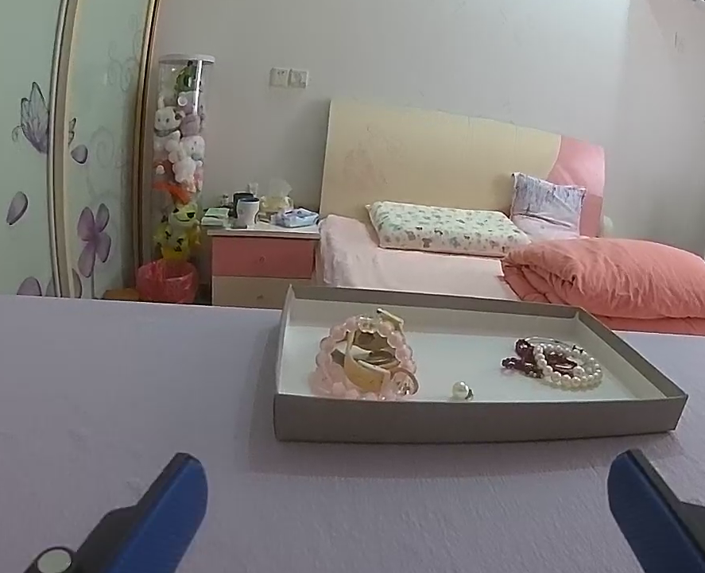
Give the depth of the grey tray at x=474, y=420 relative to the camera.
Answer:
about 1.0 ft
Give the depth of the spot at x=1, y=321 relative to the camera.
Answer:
about 1.4 ft
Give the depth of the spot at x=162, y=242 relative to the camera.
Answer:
about 6.8 ft
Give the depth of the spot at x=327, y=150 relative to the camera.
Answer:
about 7.1 ft
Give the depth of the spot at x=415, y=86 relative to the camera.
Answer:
about 7.2 ft
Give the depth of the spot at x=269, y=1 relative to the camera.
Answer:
about 6.5 ft
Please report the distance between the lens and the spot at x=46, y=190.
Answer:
about 4.1 ft
